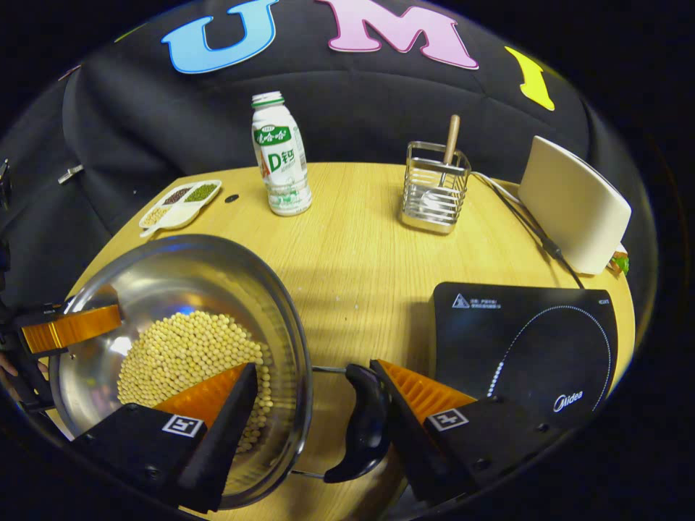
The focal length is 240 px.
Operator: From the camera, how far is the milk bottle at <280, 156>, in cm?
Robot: Roughly 25.4 centimetres from the viewpoint.
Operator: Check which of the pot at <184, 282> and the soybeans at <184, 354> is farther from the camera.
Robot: Probably the pot.
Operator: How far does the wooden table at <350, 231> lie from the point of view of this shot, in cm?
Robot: That's 29.8 centimetres.
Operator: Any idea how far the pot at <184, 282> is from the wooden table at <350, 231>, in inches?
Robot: About 8.2 inches apart.
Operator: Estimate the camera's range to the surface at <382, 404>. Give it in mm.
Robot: That's 99 millimetres.
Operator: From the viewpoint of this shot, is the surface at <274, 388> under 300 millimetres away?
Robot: yes
